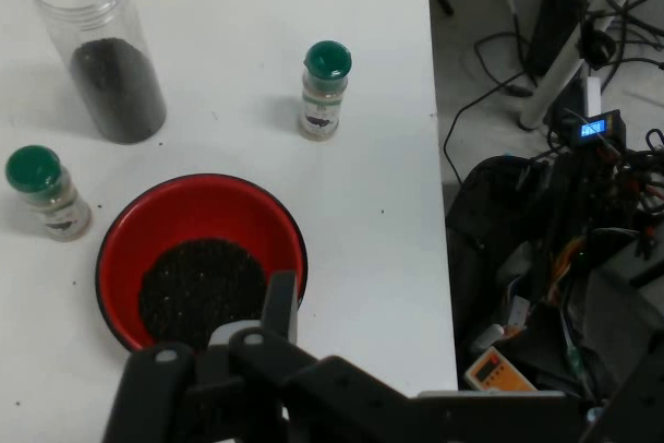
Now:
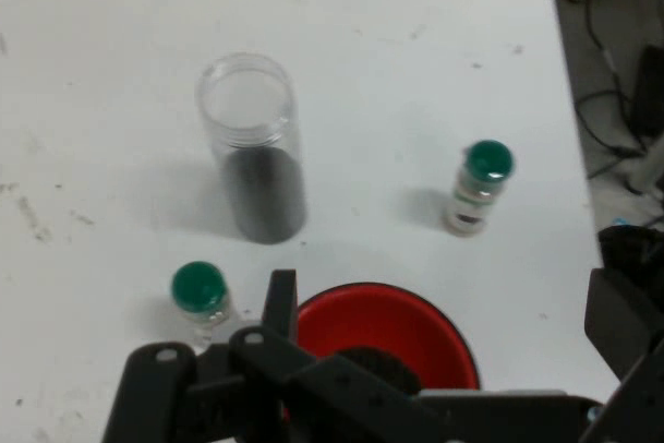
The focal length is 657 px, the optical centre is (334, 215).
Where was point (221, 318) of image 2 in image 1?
[62, 203]
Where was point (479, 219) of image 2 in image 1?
[327, 122]
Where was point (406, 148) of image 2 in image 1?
[268, 58]
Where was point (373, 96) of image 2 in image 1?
[240, 6]
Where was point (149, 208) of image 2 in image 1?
[8, 107]
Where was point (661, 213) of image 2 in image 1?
[547, 149]
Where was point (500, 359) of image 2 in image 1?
[341, 251]
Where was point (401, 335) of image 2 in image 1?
[246, 227]
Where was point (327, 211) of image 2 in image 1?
[187, 114]
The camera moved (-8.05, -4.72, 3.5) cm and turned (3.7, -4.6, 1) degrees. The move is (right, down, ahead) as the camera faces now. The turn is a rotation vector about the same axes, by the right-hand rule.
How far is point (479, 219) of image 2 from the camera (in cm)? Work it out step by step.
Same point in image 1: (327, 122)
Lens distortion: small
With the camera's turn undone = (327, 122) rotated by (-3.7, 4.6, -1) degrees = (378, 164)
Parallax in x = 378 - 479 = -101 px
Pixels from centre = 378 - 334 = 44 px
Depth = (focal length * move right - pixels from centre * move ahead) / parallax = (657 * (-8.05) - 44 * 3.5) / (-101) = (-5288.85 - 154) / (-101) = -5442.85 / (-101) = 53.9 cm
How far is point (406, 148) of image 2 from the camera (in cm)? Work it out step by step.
Same point in image 1: (268, 58)
Lens distortion: small
With the camera's turn undone = (268, 58) rotated by (-3.7, 4.6, -1) degrees = (319, 104)
Parallax in x = 319 - 406 = -87 px
Pixels from centre = 319 - 334 = -15 px
Depth = (focal length * move right - pixels from centre * move ahead) / parallax = (657 * (-8.05) - (-15) * 3.5) / (-87) = (-5288.85 - (-52.5)) / (-87) = -5236.35 / (-87) = 60.2 cm
